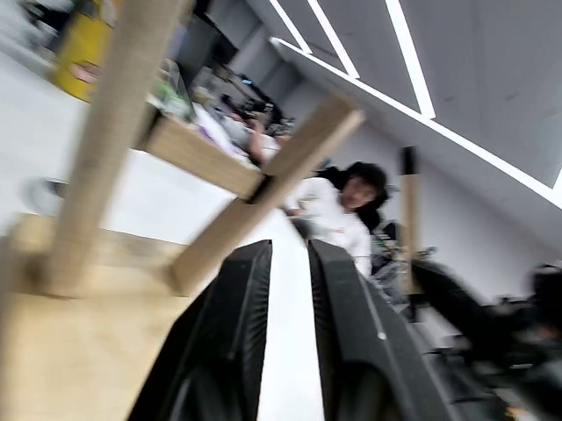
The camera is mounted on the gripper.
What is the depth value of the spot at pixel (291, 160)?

Approximately 223 mm.

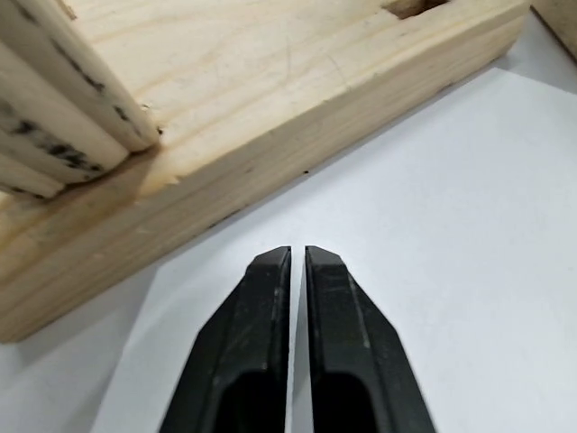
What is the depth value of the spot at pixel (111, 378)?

Approximately 89 mm.

